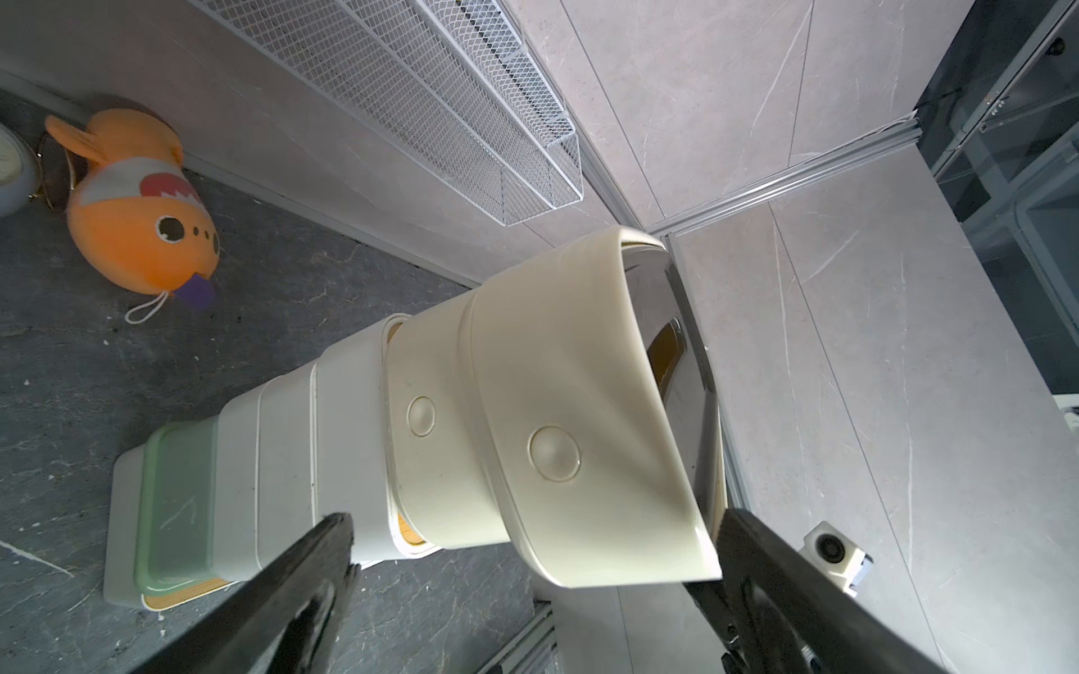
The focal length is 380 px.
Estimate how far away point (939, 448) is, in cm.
61.7
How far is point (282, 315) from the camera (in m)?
0.53
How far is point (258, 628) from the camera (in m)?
0.07
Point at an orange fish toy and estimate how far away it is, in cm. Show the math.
Pixel: (144, 232)
Edges: (115, 109), (160, 305)
Span in pixels = √((160 - 115)² + (305 - 109)²) = 201 px
True span ≈ 19.0 cm
Distance from the camera = focal length × true span / span in pixels = 380 × 19.0 / 201 = 35.9 cm
